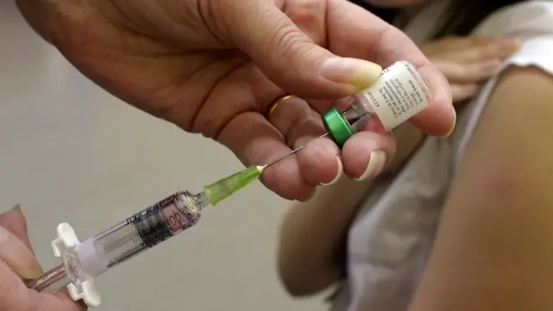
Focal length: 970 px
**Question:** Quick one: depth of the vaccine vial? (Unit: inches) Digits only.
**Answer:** 13.4

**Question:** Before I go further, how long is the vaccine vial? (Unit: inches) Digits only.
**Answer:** 1.5

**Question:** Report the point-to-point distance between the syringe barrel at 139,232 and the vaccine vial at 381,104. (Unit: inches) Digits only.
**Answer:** 4.0

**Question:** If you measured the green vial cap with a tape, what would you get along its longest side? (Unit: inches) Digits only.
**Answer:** 0.5

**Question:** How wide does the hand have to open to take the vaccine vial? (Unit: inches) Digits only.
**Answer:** 0.7

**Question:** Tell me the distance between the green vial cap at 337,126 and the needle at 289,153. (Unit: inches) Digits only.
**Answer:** 1.0

